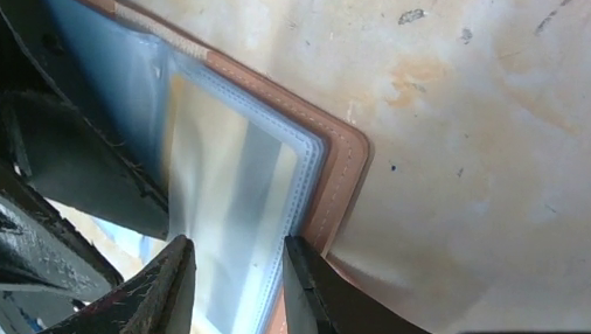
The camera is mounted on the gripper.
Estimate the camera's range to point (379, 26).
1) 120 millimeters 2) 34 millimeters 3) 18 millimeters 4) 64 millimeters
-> 1
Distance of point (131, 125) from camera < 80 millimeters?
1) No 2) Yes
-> 1
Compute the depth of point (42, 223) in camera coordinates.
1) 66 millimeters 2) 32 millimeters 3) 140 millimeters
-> 3
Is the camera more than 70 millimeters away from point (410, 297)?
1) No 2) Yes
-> 2
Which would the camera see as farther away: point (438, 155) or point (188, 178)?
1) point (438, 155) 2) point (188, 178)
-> 2
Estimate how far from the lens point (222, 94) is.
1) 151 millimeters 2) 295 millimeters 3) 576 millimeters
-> 1
